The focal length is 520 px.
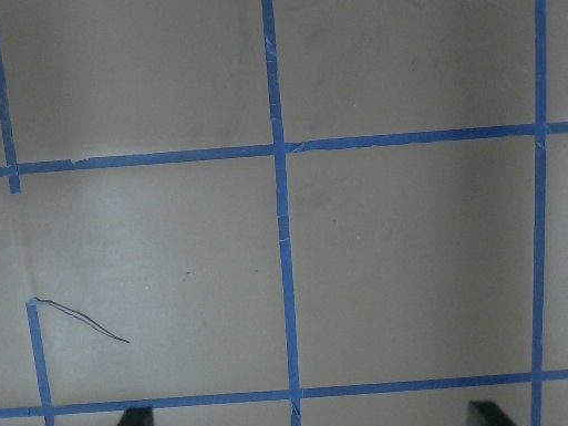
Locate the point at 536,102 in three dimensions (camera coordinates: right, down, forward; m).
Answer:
(0.228, -0.100, 0.475)

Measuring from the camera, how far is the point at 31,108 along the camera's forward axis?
0.46 meters

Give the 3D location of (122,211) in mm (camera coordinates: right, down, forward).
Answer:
(-151, -1, 477)

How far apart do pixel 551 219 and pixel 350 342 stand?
222 millimetres

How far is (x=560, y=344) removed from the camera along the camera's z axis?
1.663 feet

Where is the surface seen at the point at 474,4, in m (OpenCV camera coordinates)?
(0.167, -0.183, 0.463)

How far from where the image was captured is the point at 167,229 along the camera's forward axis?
0.48 meters

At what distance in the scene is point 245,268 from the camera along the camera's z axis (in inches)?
19.19

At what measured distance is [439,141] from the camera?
1.566ft

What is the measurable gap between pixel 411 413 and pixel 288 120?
1.027 ft

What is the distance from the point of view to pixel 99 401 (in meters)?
0.50

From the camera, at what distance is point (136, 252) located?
0.48 meters

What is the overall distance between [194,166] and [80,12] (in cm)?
16.6

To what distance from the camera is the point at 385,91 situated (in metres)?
0.47

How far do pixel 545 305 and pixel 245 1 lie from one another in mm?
399

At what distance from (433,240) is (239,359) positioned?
0.717ft

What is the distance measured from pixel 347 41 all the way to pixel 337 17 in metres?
0.02

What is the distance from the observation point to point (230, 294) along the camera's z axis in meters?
0.49
